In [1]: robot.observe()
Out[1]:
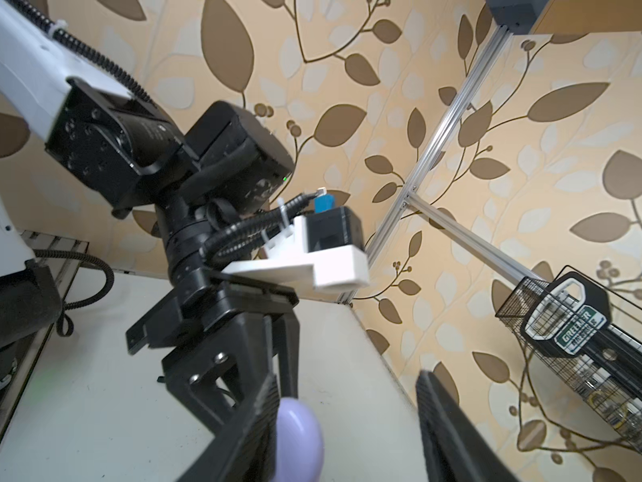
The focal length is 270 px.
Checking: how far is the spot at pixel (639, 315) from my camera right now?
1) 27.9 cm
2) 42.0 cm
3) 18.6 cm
2) 42.0 cm
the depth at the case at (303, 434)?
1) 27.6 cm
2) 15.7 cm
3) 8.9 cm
2) 15.7 cm
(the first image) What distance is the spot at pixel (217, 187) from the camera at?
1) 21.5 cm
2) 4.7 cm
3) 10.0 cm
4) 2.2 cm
1) 21.5 cm
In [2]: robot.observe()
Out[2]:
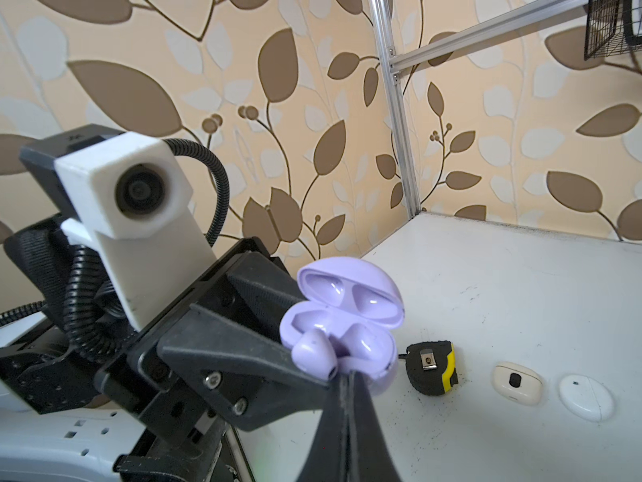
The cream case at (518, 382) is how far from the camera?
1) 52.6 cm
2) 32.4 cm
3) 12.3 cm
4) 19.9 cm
2) 32.4 cm
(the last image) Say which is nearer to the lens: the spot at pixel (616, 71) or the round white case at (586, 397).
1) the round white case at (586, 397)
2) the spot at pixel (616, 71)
1) the round white case at (586, 397)
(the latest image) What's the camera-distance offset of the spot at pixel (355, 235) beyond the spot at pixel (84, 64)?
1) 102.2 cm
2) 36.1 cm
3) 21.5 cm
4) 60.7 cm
2) 36.1 cm
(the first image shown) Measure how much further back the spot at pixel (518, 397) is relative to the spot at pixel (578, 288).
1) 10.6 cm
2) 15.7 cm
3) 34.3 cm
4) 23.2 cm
2) 15.7 cm
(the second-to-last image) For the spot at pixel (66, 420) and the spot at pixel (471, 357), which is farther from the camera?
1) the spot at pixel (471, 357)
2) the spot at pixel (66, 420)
1) the spot at pixel (471, 357)
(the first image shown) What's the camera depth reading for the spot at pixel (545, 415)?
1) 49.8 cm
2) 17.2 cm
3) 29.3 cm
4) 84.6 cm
1) 49.8 cm
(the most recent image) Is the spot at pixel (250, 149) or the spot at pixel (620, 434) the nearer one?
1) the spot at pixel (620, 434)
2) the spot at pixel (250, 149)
1) the spot at pixel (620, 434)
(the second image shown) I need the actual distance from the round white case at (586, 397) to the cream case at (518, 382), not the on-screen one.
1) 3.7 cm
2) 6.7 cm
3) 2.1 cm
2) 6.7 cm
